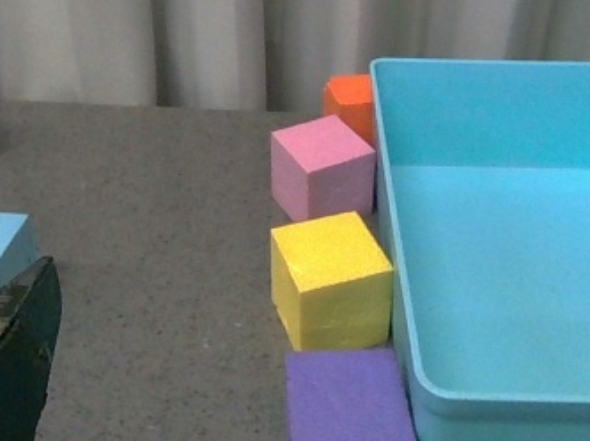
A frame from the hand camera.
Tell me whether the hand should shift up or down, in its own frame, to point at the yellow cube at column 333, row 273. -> down
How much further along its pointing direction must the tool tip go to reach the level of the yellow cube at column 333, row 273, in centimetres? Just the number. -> 24
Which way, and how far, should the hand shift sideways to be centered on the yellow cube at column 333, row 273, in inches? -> right 1
